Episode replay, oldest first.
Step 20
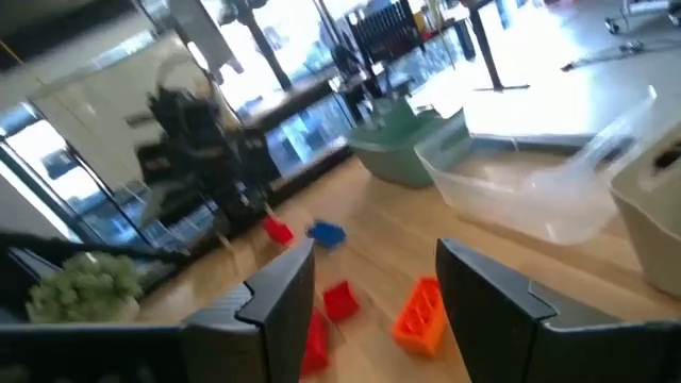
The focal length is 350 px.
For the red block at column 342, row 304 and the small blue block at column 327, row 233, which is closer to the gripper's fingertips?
red block
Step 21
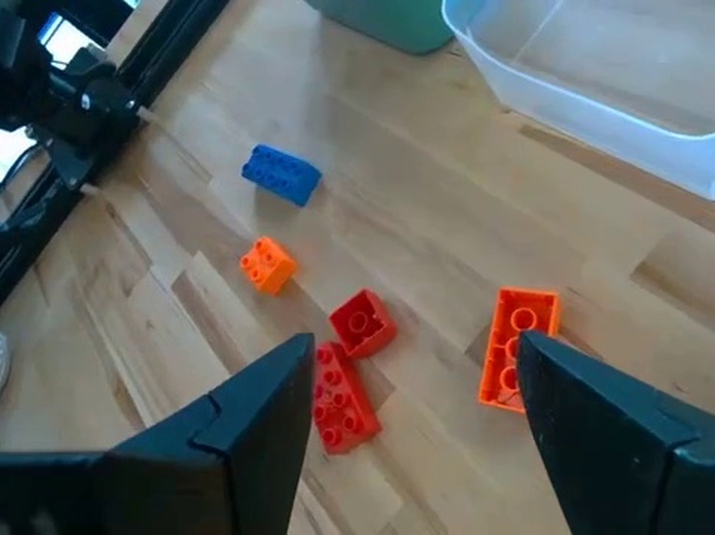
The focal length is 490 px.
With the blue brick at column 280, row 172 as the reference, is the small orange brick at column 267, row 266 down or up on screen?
down
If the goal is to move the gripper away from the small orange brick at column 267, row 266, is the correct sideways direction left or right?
right
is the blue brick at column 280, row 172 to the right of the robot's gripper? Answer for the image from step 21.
No.
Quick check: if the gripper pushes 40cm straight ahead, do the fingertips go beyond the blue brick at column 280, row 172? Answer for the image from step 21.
Yes.
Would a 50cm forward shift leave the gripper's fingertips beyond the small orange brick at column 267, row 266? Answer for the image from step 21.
Yes.
